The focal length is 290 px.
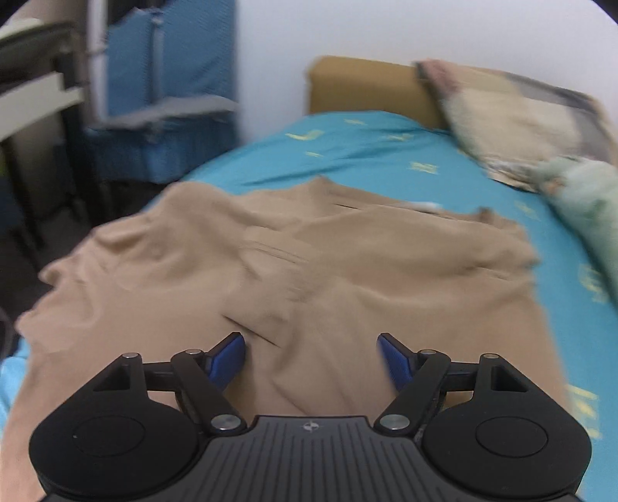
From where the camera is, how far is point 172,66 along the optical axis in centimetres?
84.5

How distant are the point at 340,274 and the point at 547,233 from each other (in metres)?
0.377

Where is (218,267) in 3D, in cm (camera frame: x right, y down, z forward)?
(-6.9, 0.0, 20.2)

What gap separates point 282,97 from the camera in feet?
2.947

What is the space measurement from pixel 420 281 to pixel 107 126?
978mm

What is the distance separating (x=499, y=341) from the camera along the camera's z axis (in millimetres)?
155

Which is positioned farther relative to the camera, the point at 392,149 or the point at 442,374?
the point at 392,149

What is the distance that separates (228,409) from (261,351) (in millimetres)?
84

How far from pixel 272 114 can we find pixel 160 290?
37.89 inches

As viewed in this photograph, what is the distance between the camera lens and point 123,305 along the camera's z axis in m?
0.168

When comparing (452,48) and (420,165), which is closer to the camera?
(420,165)

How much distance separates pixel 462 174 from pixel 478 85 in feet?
1.036

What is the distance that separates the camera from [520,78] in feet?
1.613

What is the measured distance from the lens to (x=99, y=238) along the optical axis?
21.5cm

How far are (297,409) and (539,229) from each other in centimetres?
42.5

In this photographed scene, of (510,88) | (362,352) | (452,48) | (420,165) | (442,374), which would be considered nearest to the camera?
(442,374)

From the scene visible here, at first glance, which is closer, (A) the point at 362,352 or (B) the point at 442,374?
(B) the point at 442,374

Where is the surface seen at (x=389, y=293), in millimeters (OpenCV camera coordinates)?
(51, 17, 183)

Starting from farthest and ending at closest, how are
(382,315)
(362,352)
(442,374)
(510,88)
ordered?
(510,88) > (382,315) > (362,352) > (442,374)

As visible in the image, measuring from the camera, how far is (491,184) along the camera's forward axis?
42.0 cm

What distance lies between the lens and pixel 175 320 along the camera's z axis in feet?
0.543

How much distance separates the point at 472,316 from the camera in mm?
168

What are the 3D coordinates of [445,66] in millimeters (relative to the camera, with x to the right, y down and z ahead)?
(335, -508, 532)
